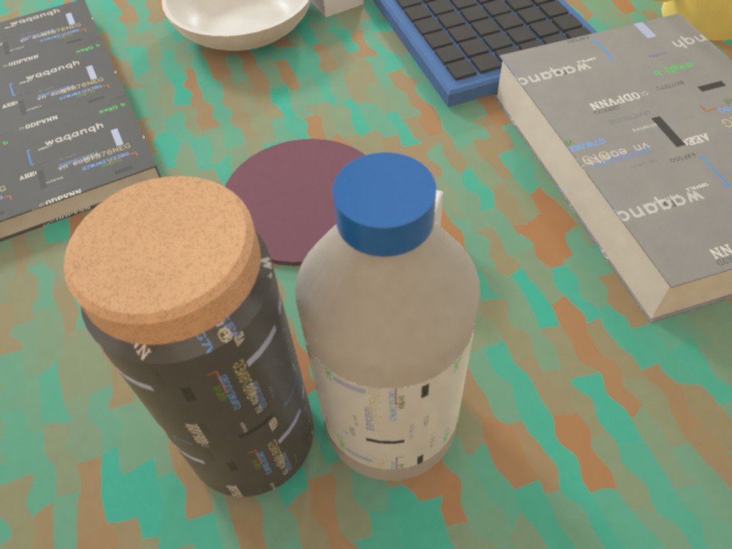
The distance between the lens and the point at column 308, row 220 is 384mm.
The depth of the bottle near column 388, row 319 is 198mm.
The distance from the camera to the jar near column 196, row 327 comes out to 180mm.
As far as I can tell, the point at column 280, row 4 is 520mm from the camera.
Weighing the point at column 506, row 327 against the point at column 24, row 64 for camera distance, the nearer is the point at column 506, row 327.
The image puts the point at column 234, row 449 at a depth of 242mm.
